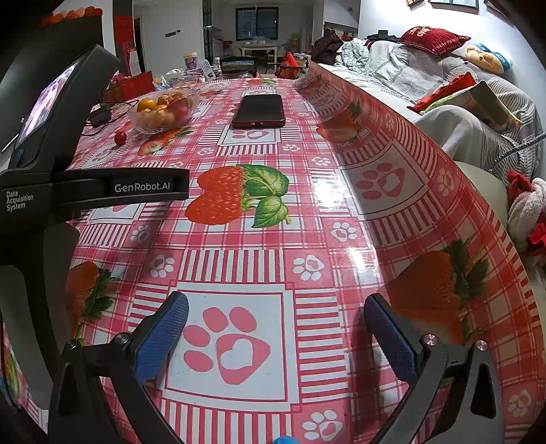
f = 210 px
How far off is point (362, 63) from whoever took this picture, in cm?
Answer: 159.2 centimetres
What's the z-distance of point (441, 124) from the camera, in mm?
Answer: 431 millimetres
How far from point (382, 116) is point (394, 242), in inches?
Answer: 5.4 inches
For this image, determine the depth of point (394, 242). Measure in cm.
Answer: 12.9 centimetres
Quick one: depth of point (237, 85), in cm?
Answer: 45.5 centimetres
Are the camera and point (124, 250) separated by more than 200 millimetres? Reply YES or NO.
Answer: NO
